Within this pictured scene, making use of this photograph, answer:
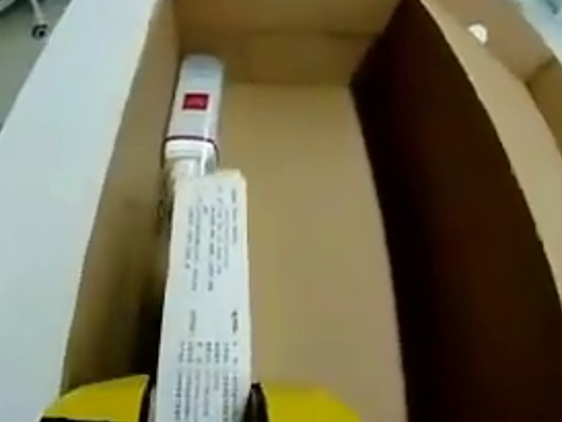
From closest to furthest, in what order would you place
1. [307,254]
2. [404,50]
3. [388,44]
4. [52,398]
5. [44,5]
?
[52,398] < [307,254] < [404,50] < [388,44] < [44,5]

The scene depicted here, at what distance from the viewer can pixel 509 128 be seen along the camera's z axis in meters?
0.188

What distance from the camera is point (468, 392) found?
0.164m

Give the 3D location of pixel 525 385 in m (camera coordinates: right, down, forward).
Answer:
(0.092, 0.064, 0.132)

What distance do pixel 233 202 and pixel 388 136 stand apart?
0.151m

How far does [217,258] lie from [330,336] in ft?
0.287

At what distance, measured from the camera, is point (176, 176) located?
0.220 metres

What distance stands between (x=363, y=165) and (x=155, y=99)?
132mm

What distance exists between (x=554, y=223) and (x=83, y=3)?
0.430 meters

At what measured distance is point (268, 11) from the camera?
0.839 ft

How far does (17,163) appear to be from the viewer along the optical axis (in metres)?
0.244

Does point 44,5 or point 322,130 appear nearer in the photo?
point 322,130

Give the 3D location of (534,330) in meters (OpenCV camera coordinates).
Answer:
(0.093, 0.044, 0.135)

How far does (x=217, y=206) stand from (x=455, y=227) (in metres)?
0.113

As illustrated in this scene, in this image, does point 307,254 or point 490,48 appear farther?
point 490,48

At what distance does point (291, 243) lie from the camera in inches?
9.12

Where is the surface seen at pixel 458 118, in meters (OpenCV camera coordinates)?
(0.088, -0.043, 0.199)

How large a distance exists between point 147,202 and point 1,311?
101mm

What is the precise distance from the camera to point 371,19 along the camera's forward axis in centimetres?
26.5

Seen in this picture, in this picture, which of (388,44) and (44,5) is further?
(44,5)

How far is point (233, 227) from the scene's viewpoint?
6.06 inches

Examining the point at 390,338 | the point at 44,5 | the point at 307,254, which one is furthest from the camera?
the point at 44,5

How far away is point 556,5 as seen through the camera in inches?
18.53
